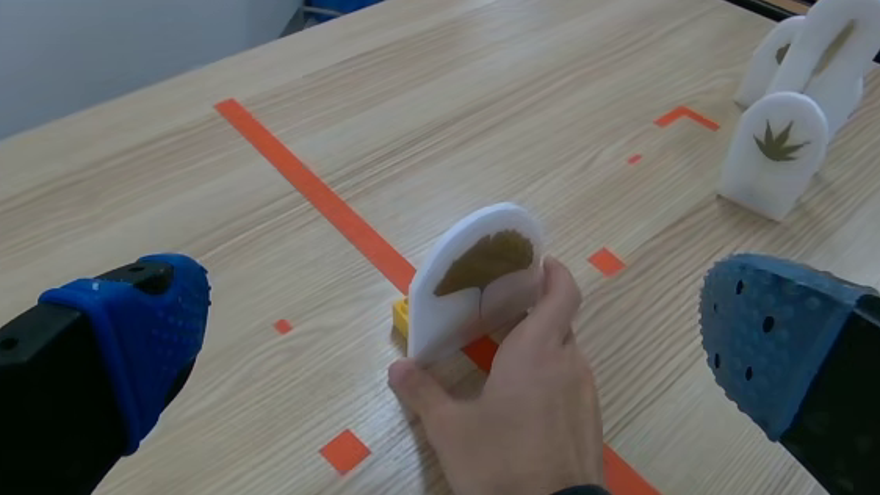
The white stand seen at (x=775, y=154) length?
8.5 cm

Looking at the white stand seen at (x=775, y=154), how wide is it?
5.8 cm

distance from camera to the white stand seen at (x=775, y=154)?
42.4 cm

